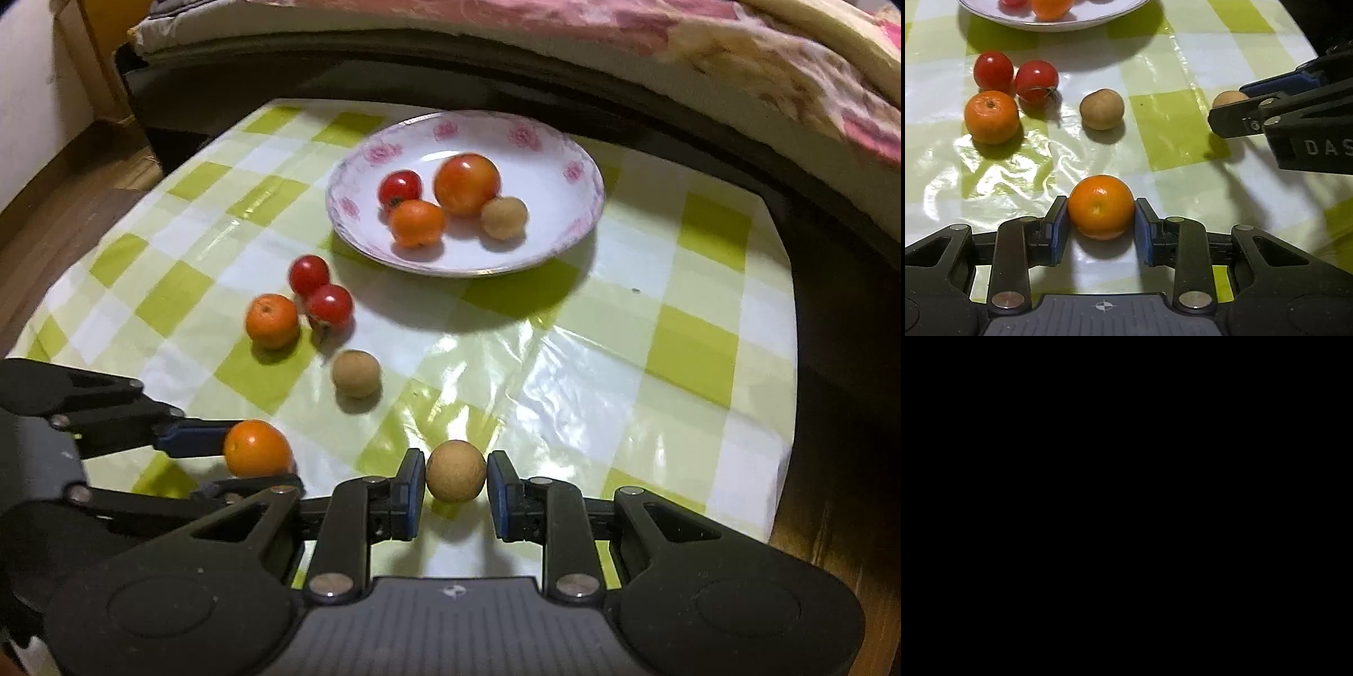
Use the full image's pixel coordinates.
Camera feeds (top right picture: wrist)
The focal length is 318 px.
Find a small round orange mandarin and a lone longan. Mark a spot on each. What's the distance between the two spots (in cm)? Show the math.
Small round orange mandarin: at (1101, 207), depth ≈ 13.6 cm
Lone longan: at (1101, 109), depth ≈ 18.6 cm
Difference in the image plane ≈ 4.6 cm
Depth difference = 18.6 − 13.6 = 5.0 cm
Distance = √(difference in the image plane² + depth difference²) = √(4.6² + 5.0²) = 6.8 cm
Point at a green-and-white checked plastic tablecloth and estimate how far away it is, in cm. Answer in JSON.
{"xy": [1189, 84], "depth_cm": 22.8}
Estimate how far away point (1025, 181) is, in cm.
17.8
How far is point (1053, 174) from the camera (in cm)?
18.2
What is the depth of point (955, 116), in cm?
19.4
